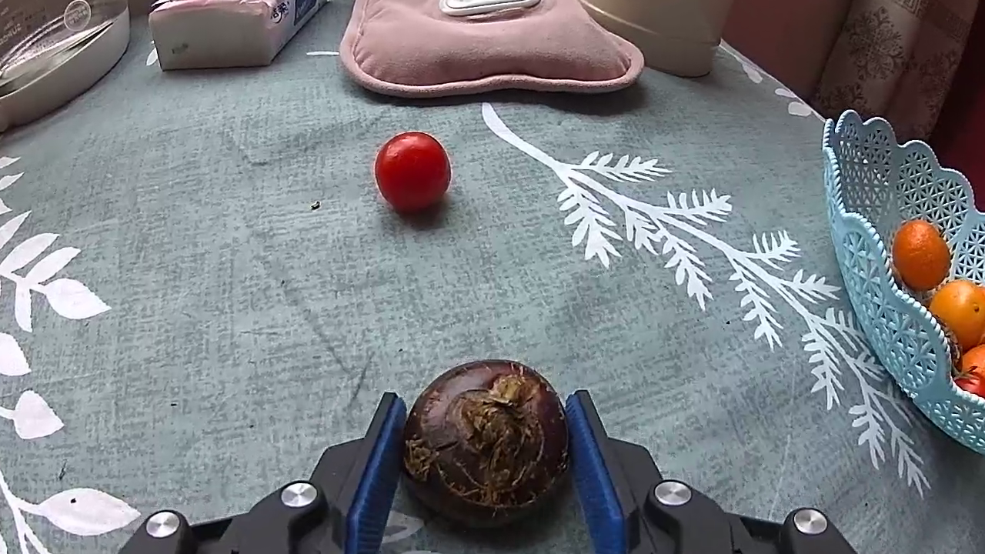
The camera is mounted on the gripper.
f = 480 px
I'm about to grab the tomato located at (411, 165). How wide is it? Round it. Roughly 0.03 m
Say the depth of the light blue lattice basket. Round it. Roughly 0.21 m
